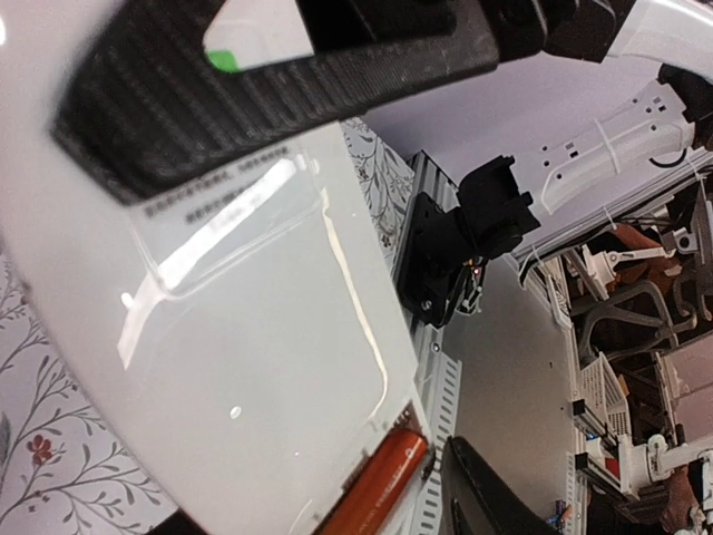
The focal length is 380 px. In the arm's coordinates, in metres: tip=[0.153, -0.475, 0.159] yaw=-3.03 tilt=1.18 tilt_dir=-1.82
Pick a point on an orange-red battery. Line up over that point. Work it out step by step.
Orange-red battery: pixel (364, 507)
Going straight down, the gripper lands at: (354, 458)
Offset right in the image ~ -0.014 m, after correcting for the viewing angle (in raw pixels, the point is right of the landing spot)
Offset up in the image ~ -0.012 m
Image right, in the arm's axes = (cos(yaw), sin(yaw)) = (cos(-3.03), sin(-3.03)) = (-0.994, -0.111)
Image up, in the arm's axes = (-sin(yaw), cos(yaw)) = (0.111, -0.994)
Move = offset right * image right + offset up * image up = -0.014 * (-0.994, -0.111) + (-0.012) * (0.111, -0.994) = (0.013, 0.013) m
New position = tip + move = (0.153, -0.475) + (0.013, 0.013) = (0.166, -0.462) m
Distance to move = sqrt(0.013**2 + 0.013**2) = 0.018 m
Lined up to begin with (within 0.02 m)? 0.018 < 0.02, so yes
